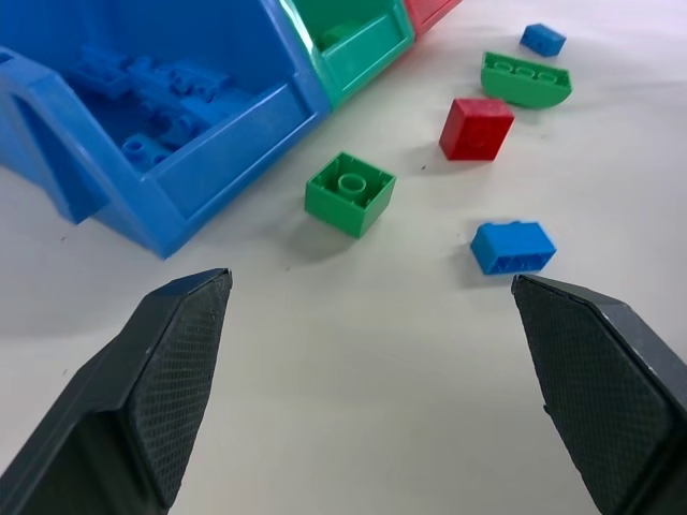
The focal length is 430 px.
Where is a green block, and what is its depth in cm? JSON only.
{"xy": [349, 193], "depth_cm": 19.8}
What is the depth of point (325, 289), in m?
0.187
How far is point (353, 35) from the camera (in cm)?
24.7
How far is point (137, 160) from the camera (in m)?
0.185
